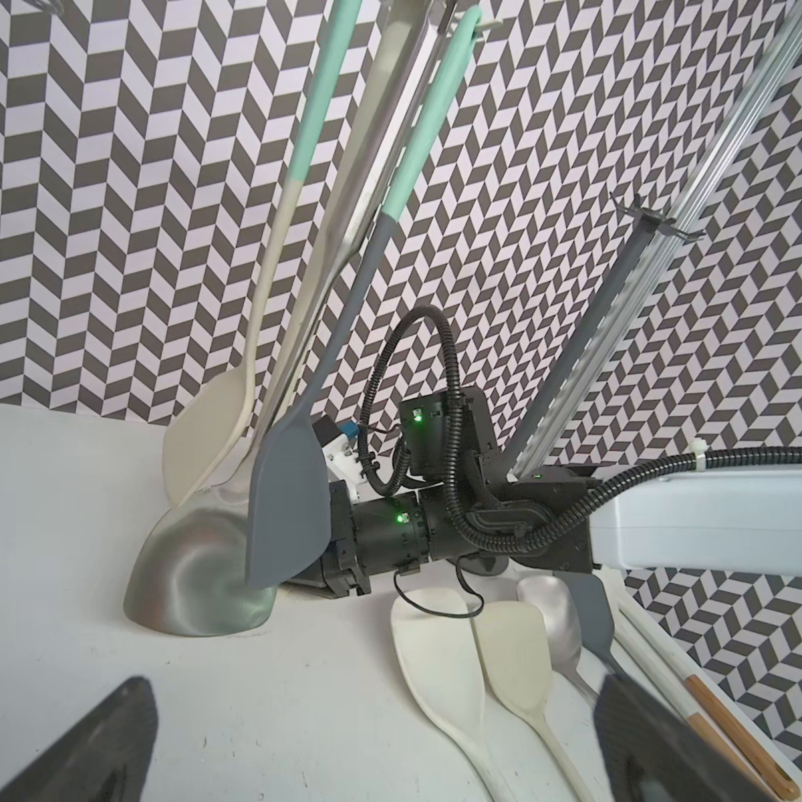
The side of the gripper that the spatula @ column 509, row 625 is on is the right.
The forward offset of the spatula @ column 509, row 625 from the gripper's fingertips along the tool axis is 245 mm.
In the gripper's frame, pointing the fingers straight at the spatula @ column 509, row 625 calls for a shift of 155 mm right and 270 mm down.
